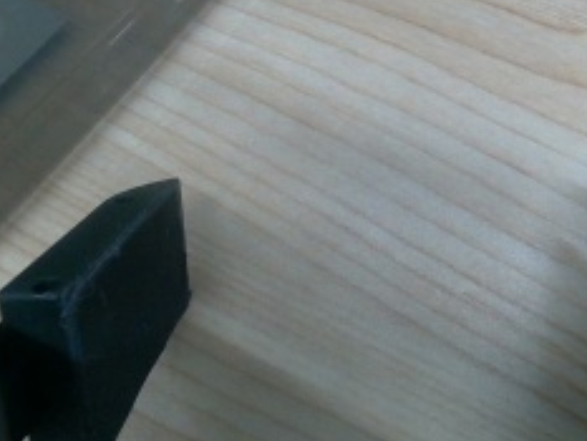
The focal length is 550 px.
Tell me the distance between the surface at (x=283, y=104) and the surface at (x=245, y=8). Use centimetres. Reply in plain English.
Straight-line distance, the surface at (x=283, y=104) to the surface at (x=245, y=8): 3 centimetres.
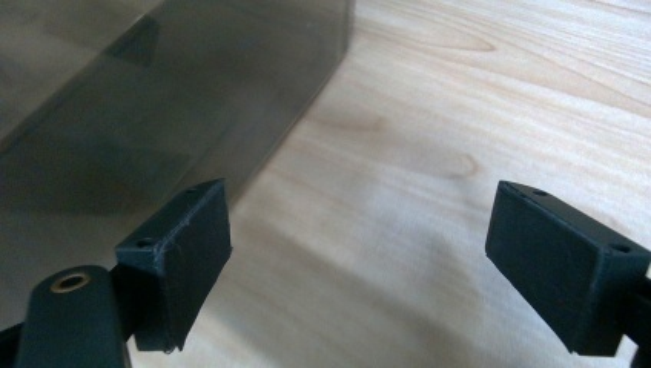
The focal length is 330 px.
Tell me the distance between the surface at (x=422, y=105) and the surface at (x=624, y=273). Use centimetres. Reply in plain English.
Straight-line distance, the surface at (x=422, y=105) to the surface at (x=624, y=273): 10 centimetres.
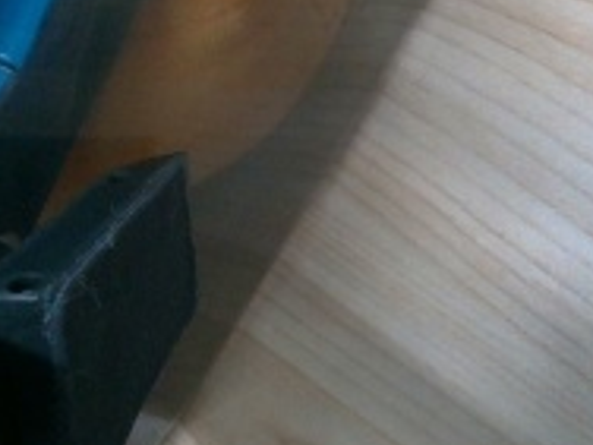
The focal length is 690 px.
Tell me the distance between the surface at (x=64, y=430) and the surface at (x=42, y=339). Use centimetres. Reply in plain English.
Straight-line distance, the surface at (x=64, y=430) to the surface at (x=42, y=339): 1 centimetre.
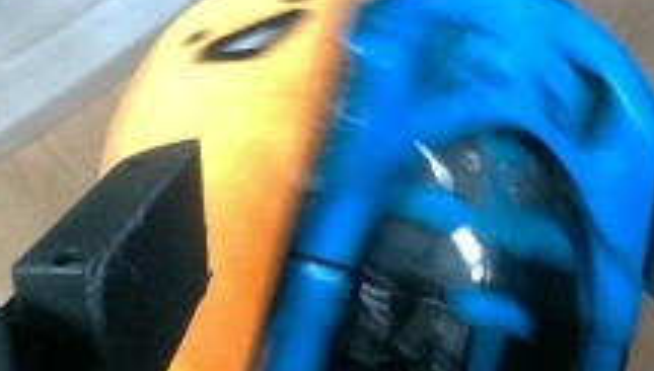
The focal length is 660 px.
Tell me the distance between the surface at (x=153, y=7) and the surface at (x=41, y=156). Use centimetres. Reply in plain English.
Straight-line distance, the surface at (x=153, y=7) to the surface at (x=41, y=156): 8 centimetres.
